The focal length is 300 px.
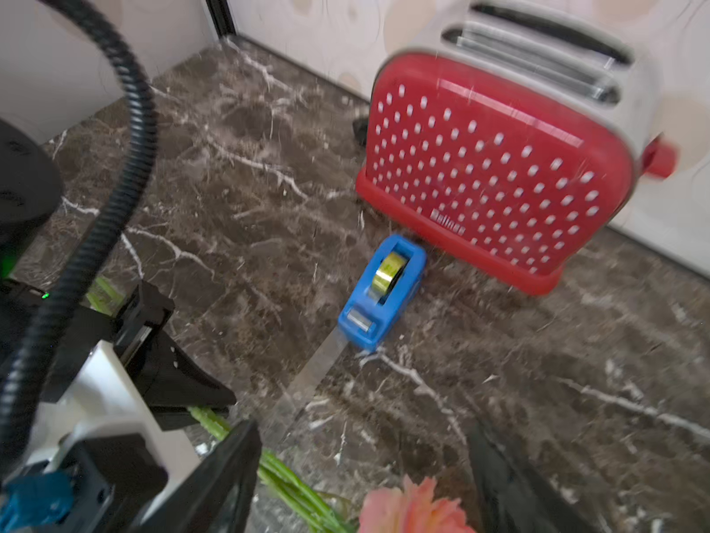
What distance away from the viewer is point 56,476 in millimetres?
113

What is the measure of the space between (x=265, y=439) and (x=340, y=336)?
0.118 meters

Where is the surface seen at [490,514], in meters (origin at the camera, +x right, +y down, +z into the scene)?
(0.037, 0.063, 0.081)

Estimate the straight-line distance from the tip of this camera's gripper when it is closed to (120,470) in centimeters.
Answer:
10.0

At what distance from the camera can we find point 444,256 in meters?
0.384

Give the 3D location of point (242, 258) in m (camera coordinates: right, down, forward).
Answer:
(-0.143, -0.010, 0.383)

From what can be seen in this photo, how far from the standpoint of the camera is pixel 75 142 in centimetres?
47.3

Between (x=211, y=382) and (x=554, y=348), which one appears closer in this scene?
(x=211, y=382)

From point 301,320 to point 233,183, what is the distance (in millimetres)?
225

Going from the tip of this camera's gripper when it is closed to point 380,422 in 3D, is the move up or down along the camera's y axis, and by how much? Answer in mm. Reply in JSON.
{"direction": "down", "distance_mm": 96}

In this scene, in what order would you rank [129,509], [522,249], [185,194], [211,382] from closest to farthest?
[129,509], [211,382], [522,249], [185,194]

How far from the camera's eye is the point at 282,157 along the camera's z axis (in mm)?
463

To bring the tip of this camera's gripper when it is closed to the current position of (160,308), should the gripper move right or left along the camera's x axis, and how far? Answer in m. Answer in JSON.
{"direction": "left", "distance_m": 0.126}

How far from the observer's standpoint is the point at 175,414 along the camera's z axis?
20.4 cm

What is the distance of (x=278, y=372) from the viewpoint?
32.1cm

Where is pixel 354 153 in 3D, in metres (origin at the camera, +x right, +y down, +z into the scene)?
(0.000, -0.165, 0.467)

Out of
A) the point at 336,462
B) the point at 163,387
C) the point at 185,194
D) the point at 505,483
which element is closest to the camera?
the point at 505,483

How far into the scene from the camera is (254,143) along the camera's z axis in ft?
1.562

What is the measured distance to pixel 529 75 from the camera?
0.229 metres

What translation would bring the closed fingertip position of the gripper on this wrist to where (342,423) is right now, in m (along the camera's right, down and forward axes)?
(-0.015, 0.096, 0.204)

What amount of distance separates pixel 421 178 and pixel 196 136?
1.238 feet

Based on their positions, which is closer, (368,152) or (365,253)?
(368,152)

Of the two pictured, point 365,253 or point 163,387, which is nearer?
point 163,387

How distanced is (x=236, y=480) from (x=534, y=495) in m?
0.072

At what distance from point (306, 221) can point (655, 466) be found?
0.448 meters

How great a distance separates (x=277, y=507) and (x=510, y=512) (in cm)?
26.9

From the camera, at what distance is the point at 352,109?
1.684 feet
